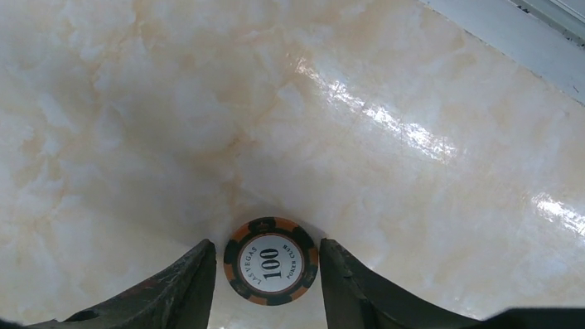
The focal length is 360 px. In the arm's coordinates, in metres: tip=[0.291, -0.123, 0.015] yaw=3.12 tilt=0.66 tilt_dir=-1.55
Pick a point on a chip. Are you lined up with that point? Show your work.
Chip: at (269, 249)
Spot straight below the gripper: (269, 245)
Offset right in the picture ≈ 0.001 m
Offset up in the picture ≈ -0.001 m
Picture right, in the arm's axes = (cos(yaw), sin(yaw)) = (cos(3.12), sin(3.12)) = (-1.000, 0.022)
Picture up, in the arm's axes = (-sin(yaw), cos(yaw)) = (-0.022, -1.000)
Move = offset right * picture right + offset up * picture up = 0.001 * (-1.000, 0.022) + (-0.001) * (-0.022, -1.000) = (-0.001, 0.001) m
Goal = tip + move = (0.291, -0.123) + (-0.001, 0.001) = (0.290, -0.122) m
Length of the move = sqrt((-0.001)^2 + 0.001^2) = 0.001 m
Lined up (within 0.02 m)? 0.001 < 0.02, so yes
